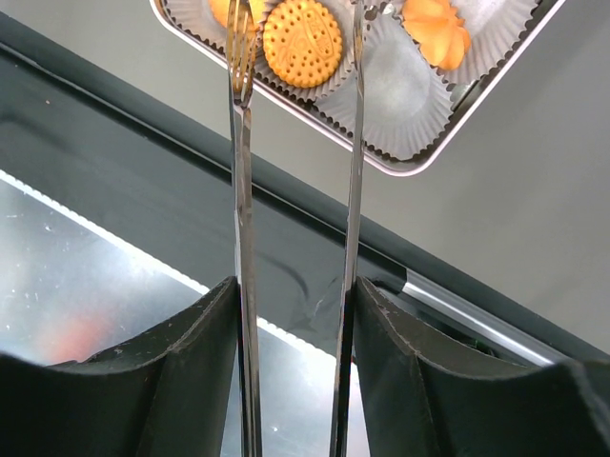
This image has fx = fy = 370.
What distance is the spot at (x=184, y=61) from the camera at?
The z-distance from the camera to the spot at (x=184, y=61) is 272 mm.
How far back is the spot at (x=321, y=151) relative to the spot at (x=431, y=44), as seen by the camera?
With the spot at (x=431, y=44) set to zero depth, the spot at (x=321, y=151) sits at 90 mm.
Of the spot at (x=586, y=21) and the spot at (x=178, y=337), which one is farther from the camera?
From the camera's viewpoint, the farther of the spot at (x=178, y=337) and the spot at (x=586, y=21) is the spot at (x=586, y=21).
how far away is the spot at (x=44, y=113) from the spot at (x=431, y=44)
The spot at (x=431, y=44) and the spot at (x=44, y=113) are 329 mm apart.
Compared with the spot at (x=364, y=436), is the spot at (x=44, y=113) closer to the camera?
Yes
